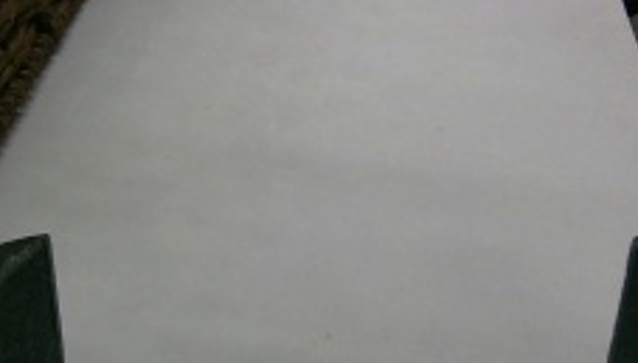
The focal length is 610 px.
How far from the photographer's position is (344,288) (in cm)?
17.0

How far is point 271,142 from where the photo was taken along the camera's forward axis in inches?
8.06

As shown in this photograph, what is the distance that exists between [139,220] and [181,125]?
0.138ft

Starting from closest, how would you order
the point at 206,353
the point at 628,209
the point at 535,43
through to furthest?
the point at 206,353 < the point at 628,209 < the point at 535,43

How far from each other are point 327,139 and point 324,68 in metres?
0.036

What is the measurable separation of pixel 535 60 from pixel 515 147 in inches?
2.00

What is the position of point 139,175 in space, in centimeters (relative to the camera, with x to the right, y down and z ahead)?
(-5.7, -0.2, 19.0)

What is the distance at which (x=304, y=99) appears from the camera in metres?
0.220

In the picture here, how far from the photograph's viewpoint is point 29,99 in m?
0.208

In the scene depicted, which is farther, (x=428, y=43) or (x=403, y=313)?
(x=428, y=43)

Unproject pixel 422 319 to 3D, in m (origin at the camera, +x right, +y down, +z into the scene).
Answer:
(0.028, 0.037, 0.165)

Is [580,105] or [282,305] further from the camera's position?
[580,105]

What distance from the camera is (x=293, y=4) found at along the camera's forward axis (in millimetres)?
258

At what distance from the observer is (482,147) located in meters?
0.211

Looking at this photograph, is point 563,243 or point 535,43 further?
point 535,43

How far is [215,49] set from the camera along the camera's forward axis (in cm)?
23.5

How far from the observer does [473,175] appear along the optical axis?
0.203 metres

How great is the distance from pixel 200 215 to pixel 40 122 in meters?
0.068

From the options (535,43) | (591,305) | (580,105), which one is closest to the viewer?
(591,305)

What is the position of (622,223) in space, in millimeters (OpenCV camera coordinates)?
(93, 13, 194)

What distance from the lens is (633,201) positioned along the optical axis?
0.201 metres

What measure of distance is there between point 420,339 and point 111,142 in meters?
0.116

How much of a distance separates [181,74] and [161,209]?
63 mm
